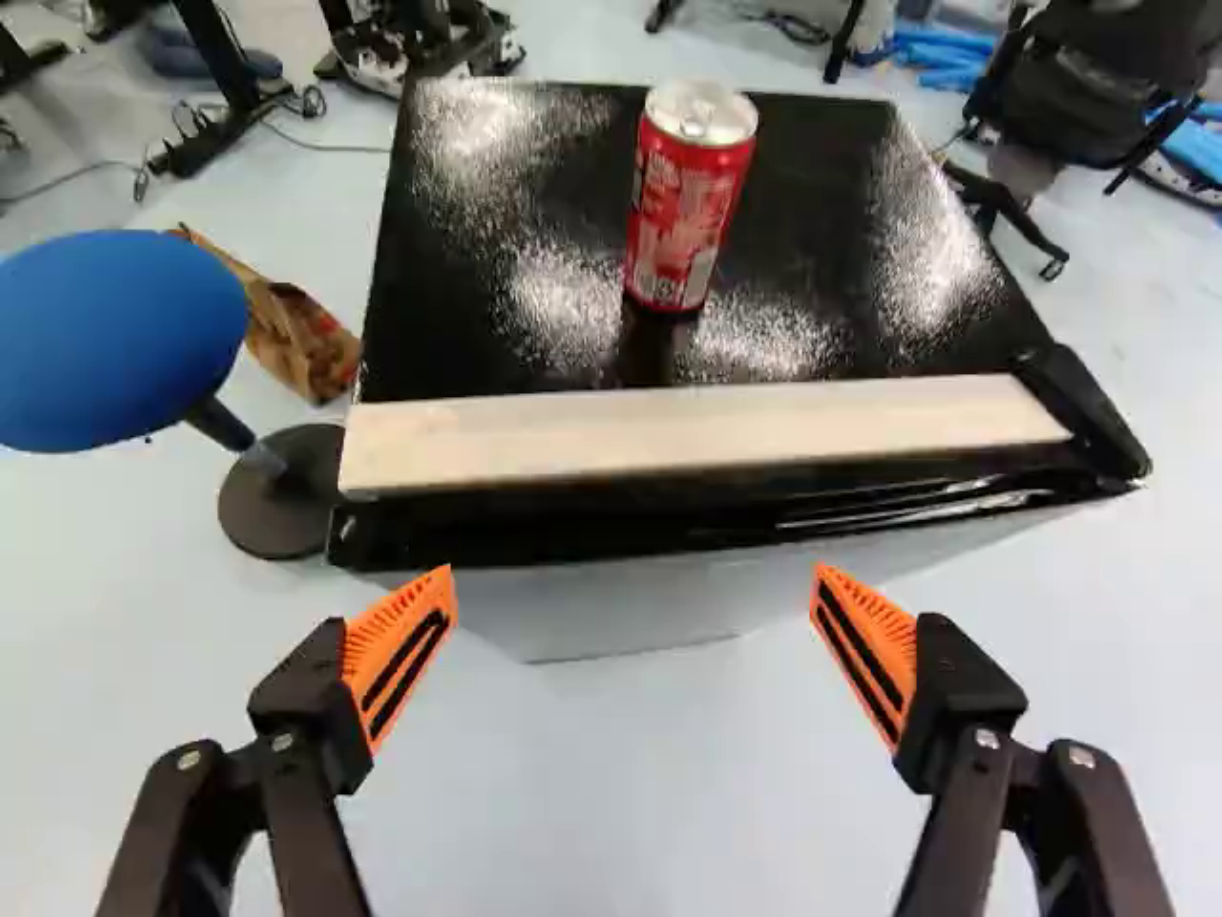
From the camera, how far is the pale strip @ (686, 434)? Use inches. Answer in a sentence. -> The camera sees the pale strip @ (686, 434) at a depth of 10.1in.
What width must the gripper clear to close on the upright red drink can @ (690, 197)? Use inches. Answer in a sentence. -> The width across the upright red drink can @ (690, 197) works out to 2.2in.
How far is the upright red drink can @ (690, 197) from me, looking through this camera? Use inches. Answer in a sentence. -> The upright red drink can @ (690, 197) appears at a camera distance of 9.2in.
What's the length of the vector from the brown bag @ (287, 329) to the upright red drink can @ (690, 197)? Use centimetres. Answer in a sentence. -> Measured in 3D, the distance from the brown bag @ (287, 329) to the upright red drink can @ (690, 197) is 102.4cm.
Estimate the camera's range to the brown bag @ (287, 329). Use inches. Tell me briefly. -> The brown bag @ (287, 329) appears at a camera distance of 36.6in.
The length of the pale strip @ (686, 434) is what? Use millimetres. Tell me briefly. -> In real life, the pale strip @ (686, 434) is about 424mm long.
